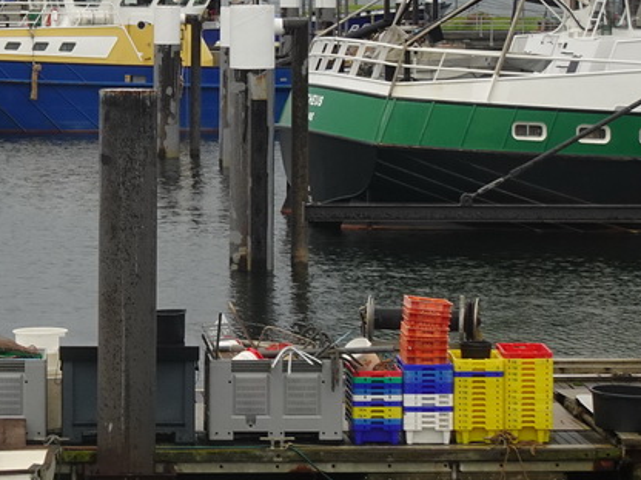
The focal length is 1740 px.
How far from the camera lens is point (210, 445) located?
557 inches

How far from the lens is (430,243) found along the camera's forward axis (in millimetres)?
28846

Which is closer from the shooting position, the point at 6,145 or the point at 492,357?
the point at 492,357

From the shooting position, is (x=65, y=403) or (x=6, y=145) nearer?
(x=65, y=403)

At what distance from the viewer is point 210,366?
14062 millimetres

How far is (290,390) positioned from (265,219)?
9931 mm

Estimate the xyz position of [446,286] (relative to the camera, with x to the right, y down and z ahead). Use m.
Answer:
(1.76, 0.66, 25.04)

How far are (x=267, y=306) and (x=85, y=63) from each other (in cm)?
2364

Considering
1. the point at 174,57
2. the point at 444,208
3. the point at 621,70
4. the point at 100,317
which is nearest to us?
the point at 100,317

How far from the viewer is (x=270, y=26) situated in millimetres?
23794

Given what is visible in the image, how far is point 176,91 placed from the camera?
4032 centimetres

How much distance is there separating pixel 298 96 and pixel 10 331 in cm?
575

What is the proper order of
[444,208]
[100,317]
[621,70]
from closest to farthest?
1. [100,317]
2. [444,208]
3. [621,70]

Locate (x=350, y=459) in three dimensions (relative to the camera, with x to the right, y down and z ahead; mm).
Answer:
(237, 1779, 14290)

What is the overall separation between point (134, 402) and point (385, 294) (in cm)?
1081

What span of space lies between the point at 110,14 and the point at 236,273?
23.8 meters

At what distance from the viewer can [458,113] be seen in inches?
1128

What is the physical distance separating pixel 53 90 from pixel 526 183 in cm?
1976

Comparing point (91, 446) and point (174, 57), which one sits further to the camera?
point (174, 57)

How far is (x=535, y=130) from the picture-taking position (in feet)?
93.6

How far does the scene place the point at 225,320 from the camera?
21.7m

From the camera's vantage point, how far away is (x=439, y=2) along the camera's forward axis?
185 feet

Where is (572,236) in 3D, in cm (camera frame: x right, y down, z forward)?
(421, -7, 2988)
